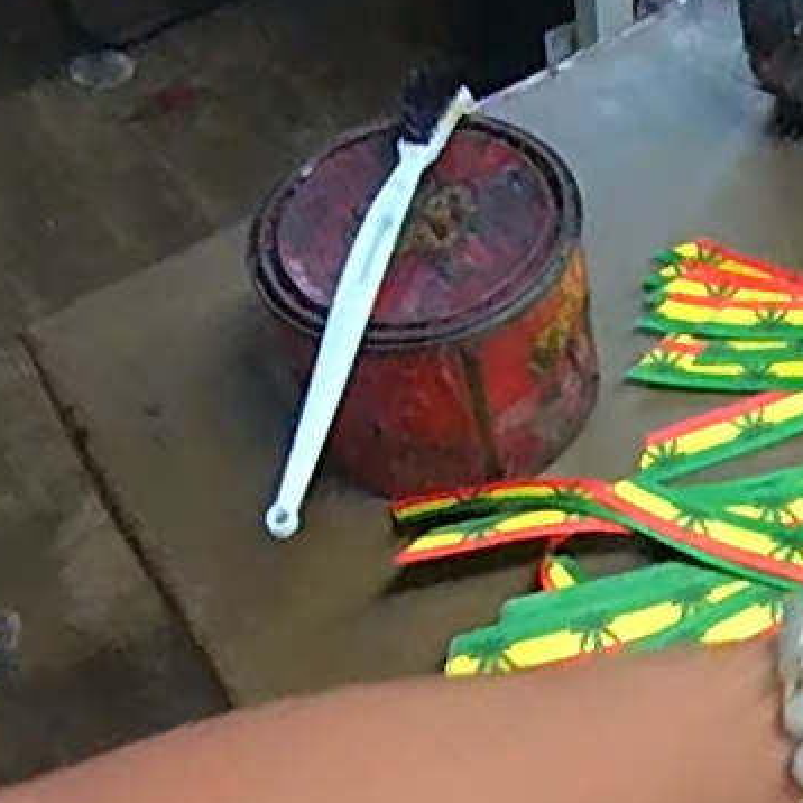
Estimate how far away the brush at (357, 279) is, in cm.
38.3
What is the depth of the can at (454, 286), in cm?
43.0
